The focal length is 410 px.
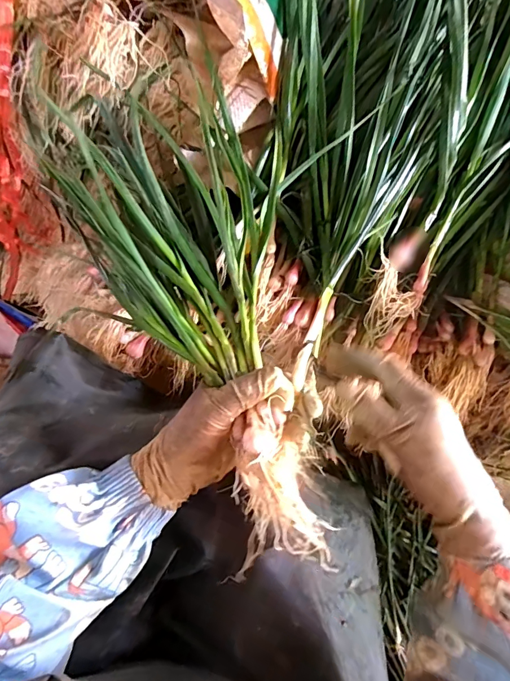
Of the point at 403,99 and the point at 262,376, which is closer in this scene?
the point at 262,376

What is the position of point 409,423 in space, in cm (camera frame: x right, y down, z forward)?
(10.9, 5.8, 28.9)

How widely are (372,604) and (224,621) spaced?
0.206 m

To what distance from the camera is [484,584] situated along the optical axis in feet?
0.863

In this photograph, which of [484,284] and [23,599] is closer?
[23,599]

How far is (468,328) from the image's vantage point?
1.411 feet

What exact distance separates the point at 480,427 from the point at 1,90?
0.634 metres

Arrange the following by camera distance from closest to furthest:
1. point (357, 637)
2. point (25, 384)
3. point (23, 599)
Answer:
point (23, 599), point (25, 384), point (357, 637)

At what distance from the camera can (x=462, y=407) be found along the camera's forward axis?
1.432 feet

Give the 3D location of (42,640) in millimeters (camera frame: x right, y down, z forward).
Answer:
(-134, 189, 259)

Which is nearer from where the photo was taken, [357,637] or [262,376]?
[262,376]

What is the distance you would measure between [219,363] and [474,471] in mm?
195

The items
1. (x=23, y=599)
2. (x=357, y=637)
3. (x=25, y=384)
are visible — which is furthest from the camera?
(x=357, y=637)

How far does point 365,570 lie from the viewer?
0.461m

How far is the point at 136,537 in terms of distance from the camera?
0.951 ft

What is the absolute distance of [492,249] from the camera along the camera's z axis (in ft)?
1.480

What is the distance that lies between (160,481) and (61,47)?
0.433 metres

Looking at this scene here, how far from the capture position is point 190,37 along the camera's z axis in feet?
1.329

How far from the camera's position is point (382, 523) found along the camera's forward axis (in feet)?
1.954

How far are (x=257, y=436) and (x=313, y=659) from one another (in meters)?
0.214

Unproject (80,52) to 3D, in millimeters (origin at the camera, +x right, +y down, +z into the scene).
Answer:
(-174, -288, 411)

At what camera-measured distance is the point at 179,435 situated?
292 mm

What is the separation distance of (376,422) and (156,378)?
10.79 inches
